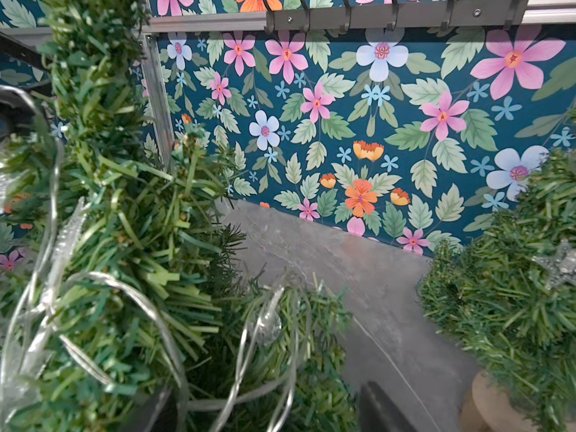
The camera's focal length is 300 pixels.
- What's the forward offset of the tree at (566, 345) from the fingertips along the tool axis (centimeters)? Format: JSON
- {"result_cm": 8.4}
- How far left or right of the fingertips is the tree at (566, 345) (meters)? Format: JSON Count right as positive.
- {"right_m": 0.199}
